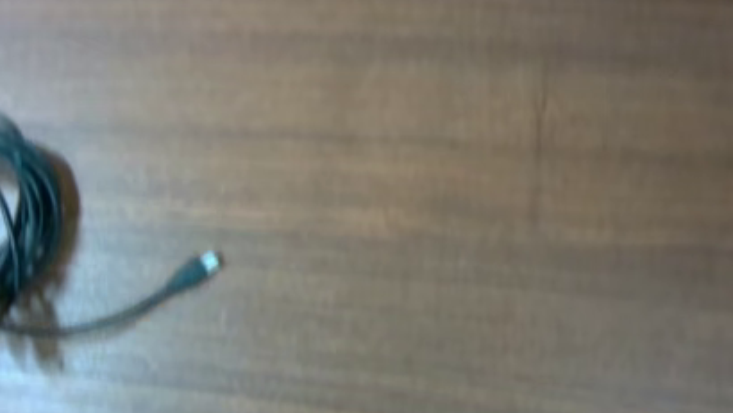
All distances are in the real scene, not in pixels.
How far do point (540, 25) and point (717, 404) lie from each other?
0.211 m

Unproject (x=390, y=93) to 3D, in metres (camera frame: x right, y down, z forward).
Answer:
(0.012, -0.061, 0.321)

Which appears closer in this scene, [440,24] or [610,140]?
[610,140]

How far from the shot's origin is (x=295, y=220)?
0.976ft

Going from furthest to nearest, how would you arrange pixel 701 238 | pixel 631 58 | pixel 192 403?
1. pixel 631 58
2. pixel 701 238
3. pixel 192 403

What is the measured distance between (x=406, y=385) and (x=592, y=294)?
9.9 cm

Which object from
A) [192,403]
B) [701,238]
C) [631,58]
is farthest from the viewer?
[631,58]

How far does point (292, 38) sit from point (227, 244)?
125 millimetres

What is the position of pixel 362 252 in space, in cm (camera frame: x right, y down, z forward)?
(-0.3, 2.4, 29.1)

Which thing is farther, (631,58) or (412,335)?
(631,58)

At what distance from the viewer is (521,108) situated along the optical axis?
12.46 inches

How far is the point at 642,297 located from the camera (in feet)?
0.923

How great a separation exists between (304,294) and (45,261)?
0.444 ft

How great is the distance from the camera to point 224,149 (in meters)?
0.312

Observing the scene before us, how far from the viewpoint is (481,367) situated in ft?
0.890

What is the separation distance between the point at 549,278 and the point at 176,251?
0.614ft

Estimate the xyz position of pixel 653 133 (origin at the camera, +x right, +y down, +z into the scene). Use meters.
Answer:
(0.147, -0.037, 0.310)

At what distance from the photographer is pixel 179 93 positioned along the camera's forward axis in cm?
32.4

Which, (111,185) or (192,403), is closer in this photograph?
(192,403)

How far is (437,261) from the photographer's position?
289 mm

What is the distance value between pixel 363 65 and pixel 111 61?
0.479 feet

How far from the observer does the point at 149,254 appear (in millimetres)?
292

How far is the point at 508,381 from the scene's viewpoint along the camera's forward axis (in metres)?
0.269
